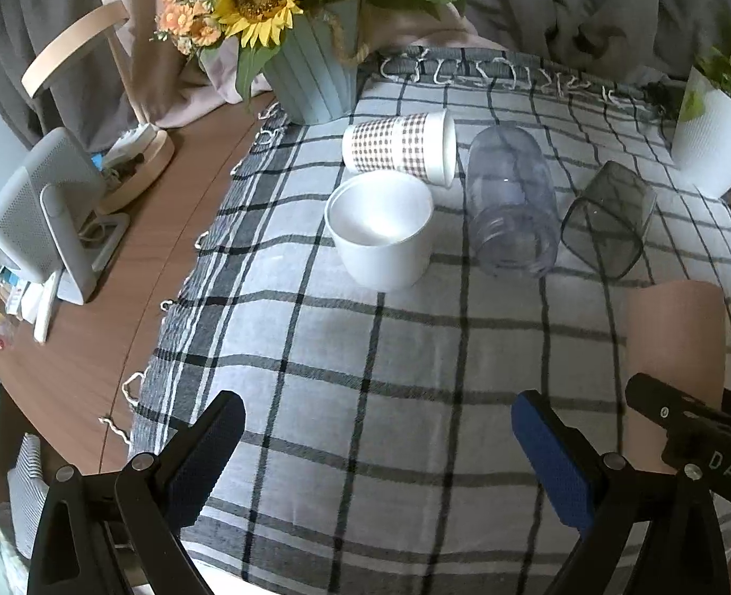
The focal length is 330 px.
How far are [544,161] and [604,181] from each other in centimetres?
5.3

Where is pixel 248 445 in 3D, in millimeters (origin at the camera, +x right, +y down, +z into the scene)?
(-78, 97, 191)

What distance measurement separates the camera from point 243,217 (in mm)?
296

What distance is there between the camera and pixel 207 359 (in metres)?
0.226

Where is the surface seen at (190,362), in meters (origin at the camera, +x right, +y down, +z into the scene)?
(-0.138, 0.050, 0.227)

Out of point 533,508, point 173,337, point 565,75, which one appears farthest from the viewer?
point 565,75

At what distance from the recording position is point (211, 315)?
0.804 feet

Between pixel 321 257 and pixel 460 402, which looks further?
pixel 321 257

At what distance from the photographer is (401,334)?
21.5 cm

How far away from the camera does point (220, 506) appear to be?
0.170 metres

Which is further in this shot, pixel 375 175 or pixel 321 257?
pixel 321 257

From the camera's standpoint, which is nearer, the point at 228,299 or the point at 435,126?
the point at 435,126

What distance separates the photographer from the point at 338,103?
35.0cm

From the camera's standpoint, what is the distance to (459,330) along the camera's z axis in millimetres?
210

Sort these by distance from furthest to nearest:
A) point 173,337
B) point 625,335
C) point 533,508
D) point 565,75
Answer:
point 565,75 → point 173,337 → point 625,335 → point 533,508

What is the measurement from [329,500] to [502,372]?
13.4 cm

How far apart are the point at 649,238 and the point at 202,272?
0.421m

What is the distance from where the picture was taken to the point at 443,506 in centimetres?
15.7

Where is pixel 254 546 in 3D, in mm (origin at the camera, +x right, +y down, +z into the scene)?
(-73, 159, 155)

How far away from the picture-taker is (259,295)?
0.809ft

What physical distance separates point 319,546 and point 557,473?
0.510ft

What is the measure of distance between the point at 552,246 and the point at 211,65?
0.572 m

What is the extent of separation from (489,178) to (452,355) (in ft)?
0.393
